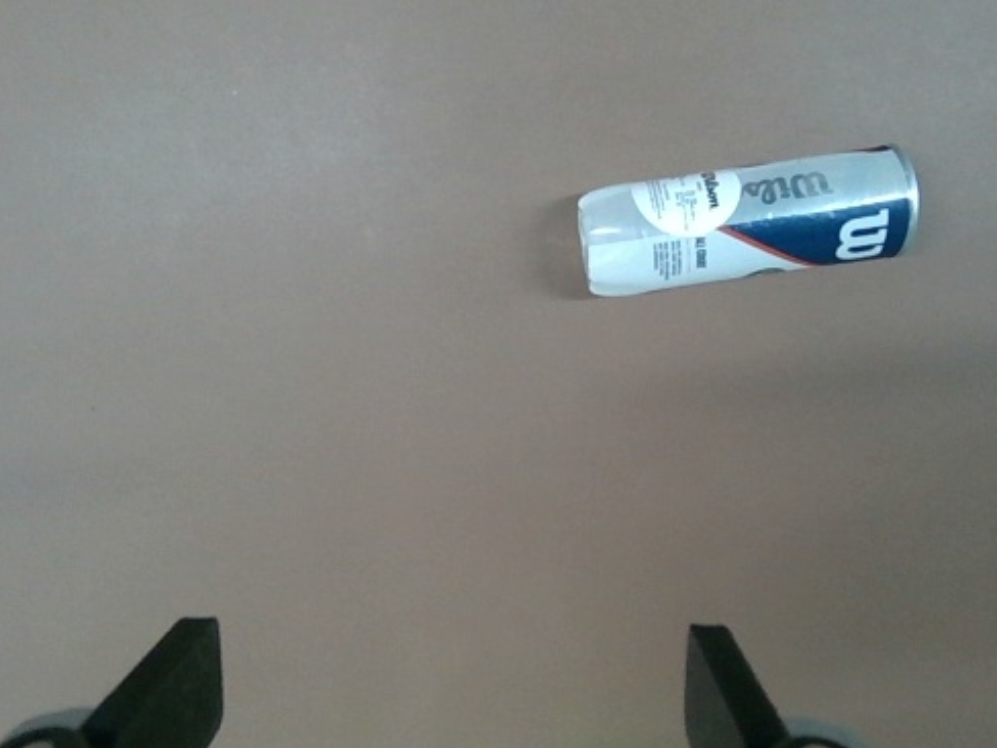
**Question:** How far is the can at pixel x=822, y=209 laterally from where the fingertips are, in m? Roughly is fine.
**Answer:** 0.21 right

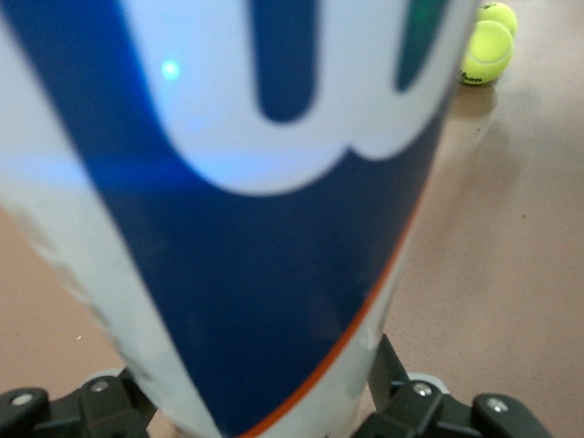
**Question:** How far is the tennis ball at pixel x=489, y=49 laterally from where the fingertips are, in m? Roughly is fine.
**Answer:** 0.22 right

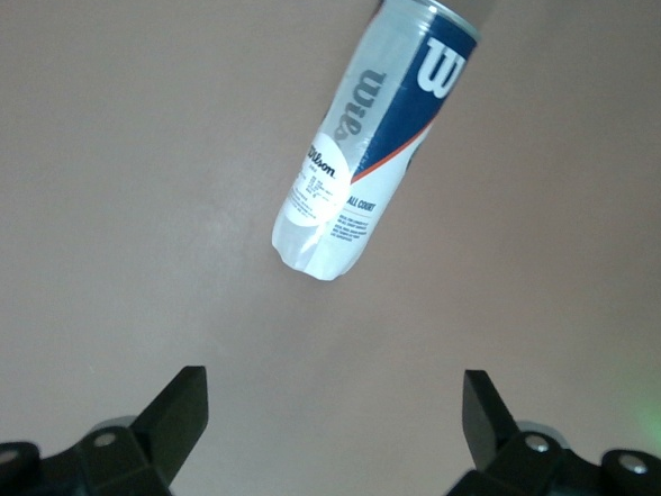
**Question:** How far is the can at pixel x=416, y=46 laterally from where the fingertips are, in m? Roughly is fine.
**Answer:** 0.04 right

